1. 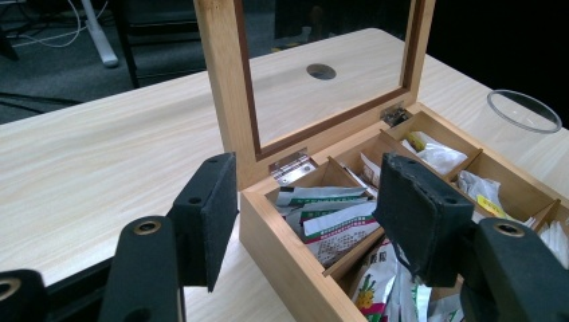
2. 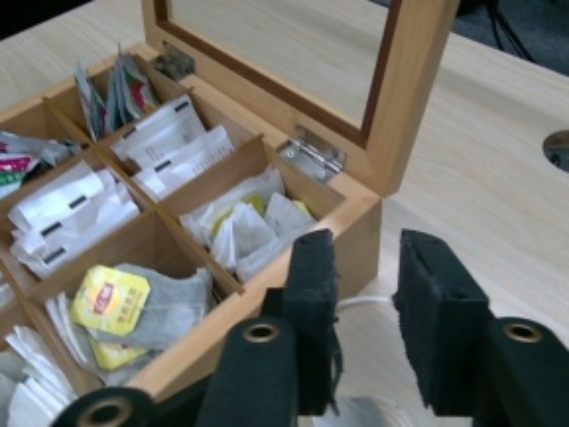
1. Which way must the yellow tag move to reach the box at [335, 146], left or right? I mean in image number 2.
right
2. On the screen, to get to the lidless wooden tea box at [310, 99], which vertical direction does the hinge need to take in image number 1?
up
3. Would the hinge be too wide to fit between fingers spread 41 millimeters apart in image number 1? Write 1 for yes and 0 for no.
0
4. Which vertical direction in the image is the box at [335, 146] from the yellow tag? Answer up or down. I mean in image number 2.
up
